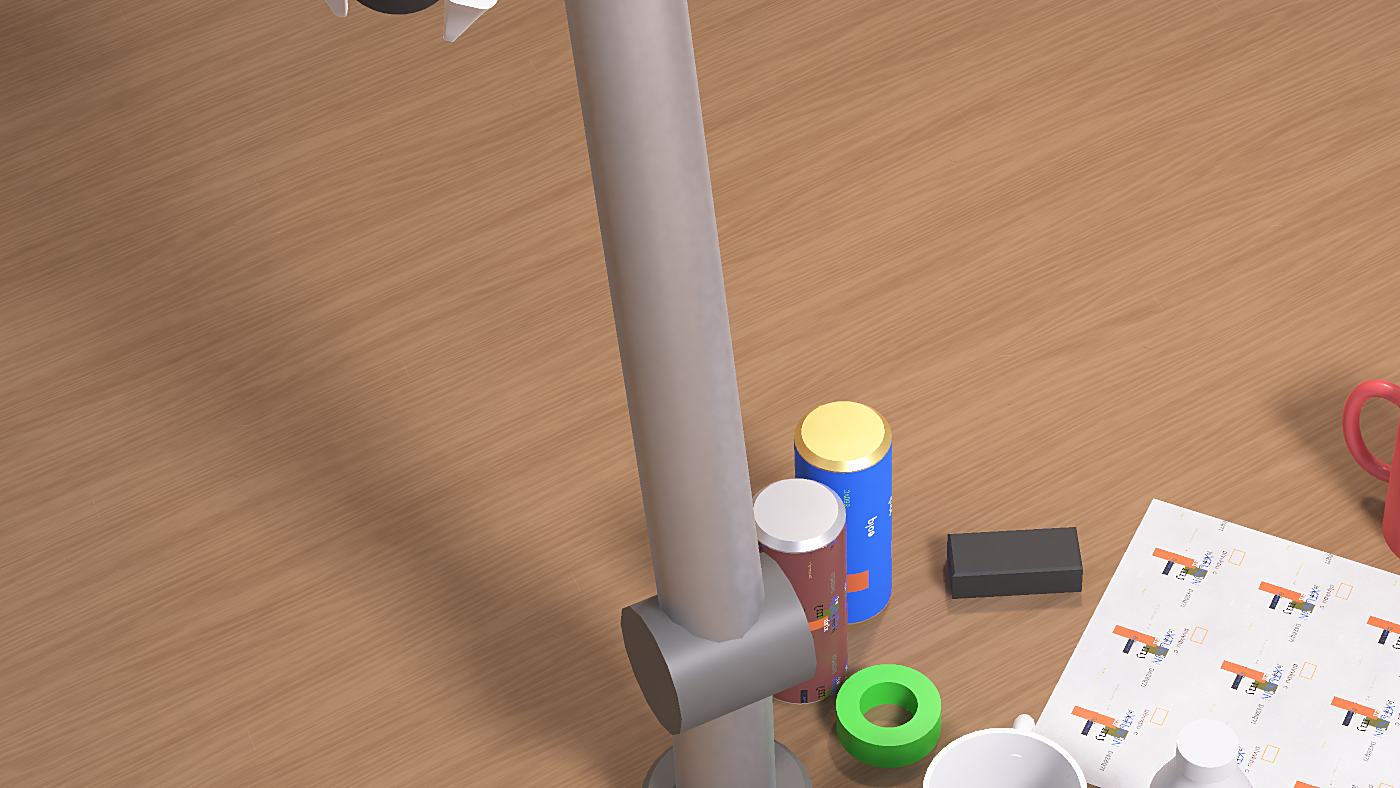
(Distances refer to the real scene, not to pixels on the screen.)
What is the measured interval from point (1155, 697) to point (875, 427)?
0.218 meters

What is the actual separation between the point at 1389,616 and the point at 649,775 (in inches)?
17.04

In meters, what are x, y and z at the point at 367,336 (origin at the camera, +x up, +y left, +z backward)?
(0.036, 0.206, -2.042)

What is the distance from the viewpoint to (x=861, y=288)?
6.738 feet

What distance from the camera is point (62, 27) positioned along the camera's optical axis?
7.439 ft

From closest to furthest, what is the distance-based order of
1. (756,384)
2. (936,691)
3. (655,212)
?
(655,212) < (936,691) < (756,384)

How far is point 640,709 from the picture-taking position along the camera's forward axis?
1825 mm

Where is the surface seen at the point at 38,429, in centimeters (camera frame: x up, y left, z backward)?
(-2.2, 40.1, -199.6)

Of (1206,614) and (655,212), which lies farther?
(1206,614)

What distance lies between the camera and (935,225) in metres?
2.092

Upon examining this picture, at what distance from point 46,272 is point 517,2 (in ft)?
1.273

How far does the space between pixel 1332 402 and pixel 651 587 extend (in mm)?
427

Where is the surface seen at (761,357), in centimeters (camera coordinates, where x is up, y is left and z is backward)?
(2.2, -3.8, -201.5)

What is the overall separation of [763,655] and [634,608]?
0.068 metres

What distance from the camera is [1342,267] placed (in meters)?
2.050

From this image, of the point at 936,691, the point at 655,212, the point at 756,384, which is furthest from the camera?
the point at 756,384

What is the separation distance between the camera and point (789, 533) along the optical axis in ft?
5.683

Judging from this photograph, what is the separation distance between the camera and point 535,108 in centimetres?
218.7

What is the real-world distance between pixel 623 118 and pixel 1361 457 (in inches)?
25.05

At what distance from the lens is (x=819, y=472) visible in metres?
1.772

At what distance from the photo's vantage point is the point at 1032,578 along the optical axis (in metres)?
1.860

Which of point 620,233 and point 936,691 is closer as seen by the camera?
point 620,233
